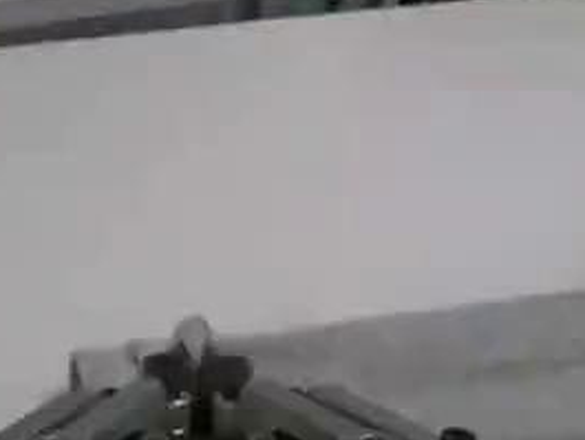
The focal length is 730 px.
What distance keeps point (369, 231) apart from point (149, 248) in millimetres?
102

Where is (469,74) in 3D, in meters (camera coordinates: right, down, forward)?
(0.112, -0.096, 0.503)

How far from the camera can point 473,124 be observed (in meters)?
0.44

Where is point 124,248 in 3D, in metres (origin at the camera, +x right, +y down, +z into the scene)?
(-0.077, 0.013, 0.326)

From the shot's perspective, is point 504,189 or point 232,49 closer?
point 504,189

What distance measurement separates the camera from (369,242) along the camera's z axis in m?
0.34

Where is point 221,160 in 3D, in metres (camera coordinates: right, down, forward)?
(-0.040, -0.033, 0.398)

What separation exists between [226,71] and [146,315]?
24.8 cm

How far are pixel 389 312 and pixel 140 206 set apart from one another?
0.429 ft

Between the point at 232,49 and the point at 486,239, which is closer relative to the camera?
the point at 486,239

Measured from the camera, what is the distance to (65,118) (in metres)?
0.43

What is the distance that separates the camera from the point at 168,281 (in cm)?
30.9

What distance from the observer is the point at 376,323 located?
27.3 centimetres

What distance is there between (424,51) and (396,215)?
0.21 m

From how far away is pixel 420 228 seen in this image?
0.35m

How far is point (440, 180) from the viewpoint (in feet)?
1.28

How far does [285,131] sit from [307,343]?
7.48 inches

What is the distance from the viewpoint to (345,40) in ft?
1.80

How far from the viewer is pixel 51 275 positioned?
1.007ft

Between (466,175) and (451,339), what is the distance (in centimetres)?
14.4
